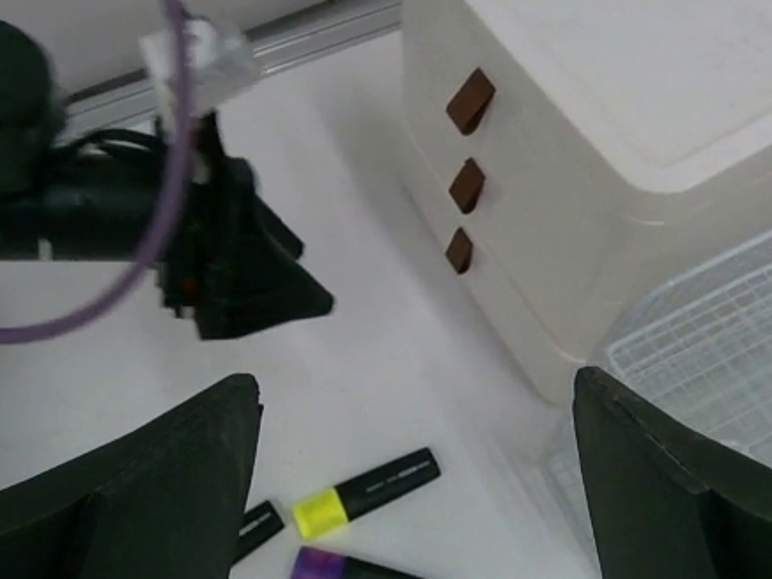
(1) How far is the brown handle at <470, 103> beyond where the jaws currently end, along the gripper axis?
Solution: About 262 mm along the axis.
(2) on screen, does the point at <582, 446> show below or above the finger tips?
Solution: The point at <582, 446> appears below the finger tips in the image.
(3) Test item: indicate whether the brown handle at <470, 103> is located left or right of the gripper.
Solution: Going by the photo, right.
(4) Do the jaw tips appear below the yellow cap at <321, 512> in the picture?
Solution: No.
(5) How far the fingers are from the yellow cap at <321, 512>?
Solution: That's about 357 mm.
